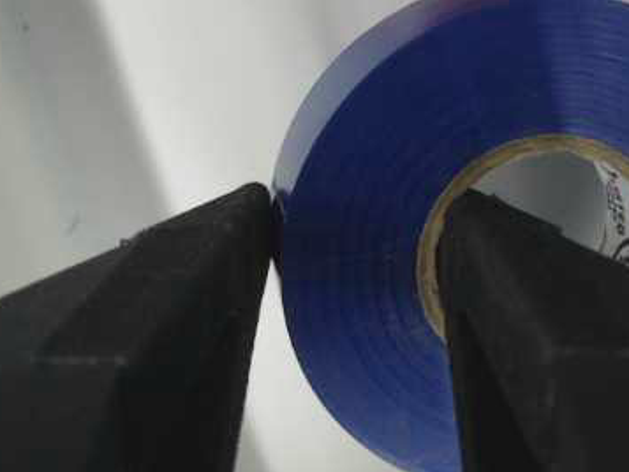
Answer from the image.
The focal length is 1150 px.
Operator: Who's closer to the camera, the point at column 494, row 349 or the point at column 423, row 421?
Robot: the point at column 494, row 349
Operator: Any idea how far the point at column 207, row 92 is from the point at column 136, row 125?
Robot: about 13 mm
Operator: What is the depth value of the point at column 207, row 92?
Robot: about 195 mm
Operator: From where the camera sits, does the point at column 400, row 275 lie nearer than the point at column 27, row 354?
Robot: no
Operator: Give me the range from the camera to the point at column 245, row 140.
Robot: about 197 mm
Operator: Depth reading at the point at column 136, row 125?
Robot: about 195 mm
